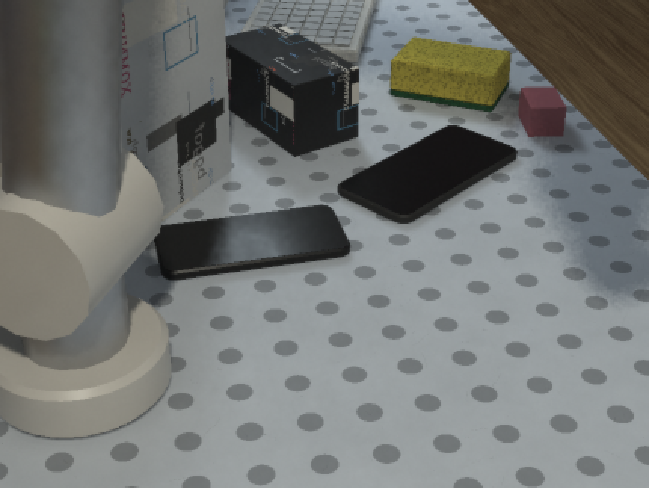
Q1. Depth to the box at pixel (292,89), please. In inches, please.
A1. That's 36.8 inches.

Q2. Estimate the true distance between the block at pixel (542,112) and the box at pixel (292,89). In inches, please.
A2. Roughly 8.9 inches.

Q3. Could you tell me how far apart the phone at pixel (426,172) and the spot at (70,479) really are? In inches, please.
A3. Best guess: 16.2 inches.

